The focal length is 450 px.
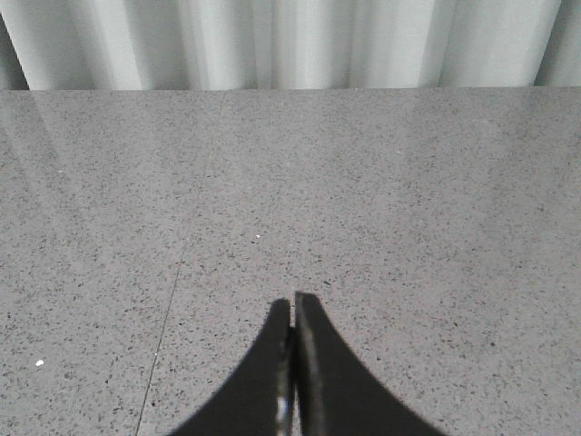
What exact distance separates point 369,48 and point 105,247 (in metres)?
0.45

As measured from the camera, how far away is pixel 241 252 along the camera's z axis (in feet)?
1.27

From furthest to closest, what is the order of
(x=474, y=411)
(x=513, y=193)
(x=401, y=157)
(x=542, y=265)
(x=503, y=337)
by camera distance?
1. (x=401, y=157)
2. (x=513, y=193)
3. (x=542, y=265)
4. (x=503, y=337)
5. (x=474, y=411)

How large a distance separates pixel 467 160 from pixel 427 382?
28.1 cm

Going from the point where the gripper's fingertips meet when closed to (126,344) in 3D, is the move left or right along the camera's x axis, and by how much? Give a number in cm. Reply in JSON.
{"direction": "left", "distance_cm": 11.7}

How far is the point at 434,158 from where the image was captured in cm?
50.0

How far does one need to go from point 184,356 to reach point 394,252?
0.19 metres

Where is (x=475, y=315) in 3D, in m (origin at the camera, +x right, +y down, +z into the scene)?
(0.141, 0.081, 0.338)

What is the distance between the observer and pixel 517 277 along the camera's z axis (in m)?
0.37

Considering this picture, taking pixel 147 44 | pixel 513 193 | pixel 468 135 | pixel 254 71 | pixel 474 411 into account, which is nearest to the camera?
pixel 474 411

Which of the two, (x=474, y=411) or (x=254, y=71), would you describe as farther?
(x=254, y=71)

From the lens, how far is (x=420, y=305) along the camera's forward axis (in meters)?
0.34

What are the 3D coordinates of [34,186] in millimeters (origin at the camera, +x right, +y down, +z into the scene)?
(-260, -21, 463)

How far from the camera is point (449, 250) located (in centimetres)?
39.0

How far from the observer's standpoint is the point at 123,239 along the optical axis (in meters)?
0.40

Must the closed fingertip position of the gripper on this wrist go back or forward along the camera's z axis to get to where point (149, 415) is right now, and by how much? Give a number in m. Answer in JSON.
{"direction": "forward", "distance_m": 0.165}

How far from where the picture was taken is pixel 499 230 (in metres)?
0.41

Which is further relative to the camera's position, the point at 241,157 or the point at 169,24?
the point at 169,24

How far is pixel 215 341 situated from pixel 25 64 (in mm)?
520

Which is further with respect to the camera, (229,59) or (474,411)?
(229,59)

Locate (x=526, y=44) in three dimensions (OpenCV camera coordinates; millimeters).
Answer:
(325, -223, 615)

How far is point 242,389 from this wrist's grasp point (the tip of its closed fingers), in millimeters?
44

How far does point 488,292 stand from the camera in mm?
354

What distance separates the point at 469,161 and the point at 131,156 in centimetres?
37.7

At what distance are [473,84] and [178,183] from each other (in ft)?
1.54

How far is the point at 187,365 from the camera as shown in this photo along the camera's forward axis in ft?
1.01

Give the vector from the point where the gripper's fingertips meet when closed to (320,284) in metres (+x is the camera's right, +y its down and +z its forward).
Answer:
(0.024, 0.030, 0.244)
